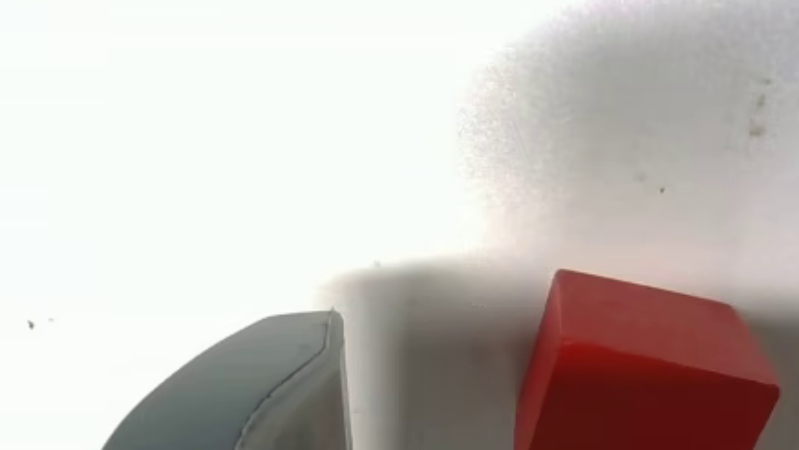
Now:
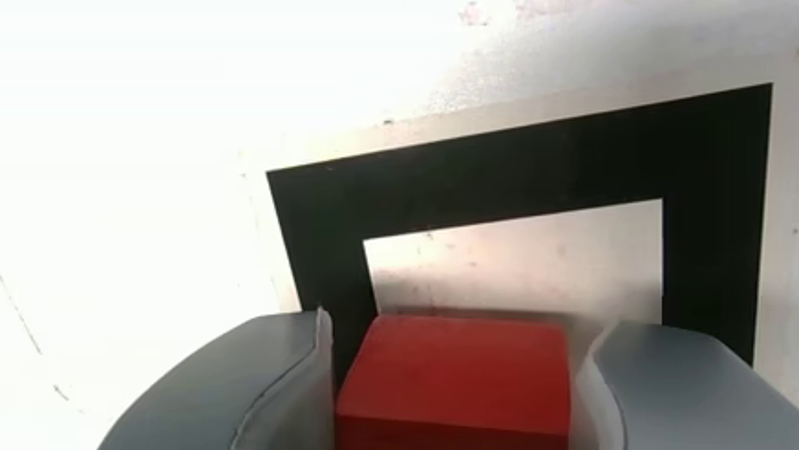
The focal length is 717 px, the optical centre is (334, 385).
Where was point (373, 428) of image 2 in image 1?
moved
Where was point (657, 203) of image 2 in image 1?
out of view
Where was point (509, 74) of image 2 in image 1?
out of view
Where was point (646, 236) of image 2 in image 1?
out of view
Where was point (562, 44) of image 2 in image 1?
out of view
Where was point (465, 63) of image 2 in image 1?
out of view
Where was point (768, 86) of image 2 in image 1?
out of view
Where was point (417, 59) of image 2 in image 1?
out of view
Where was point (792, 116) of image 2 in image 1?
out of view
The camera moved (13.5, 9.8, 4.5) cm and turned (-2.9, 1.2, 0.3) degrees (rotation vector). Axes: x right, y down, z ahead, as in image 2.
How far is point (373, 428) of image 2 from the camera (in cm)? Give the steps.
In image 1: it moved, so can't triangulate
Depth by eye ≈ 12.2 cm
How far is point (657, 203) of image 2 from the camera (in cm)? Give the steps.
In image 1: out of view, so can't triangulate
Depth by eye ≈ 14.0 cm
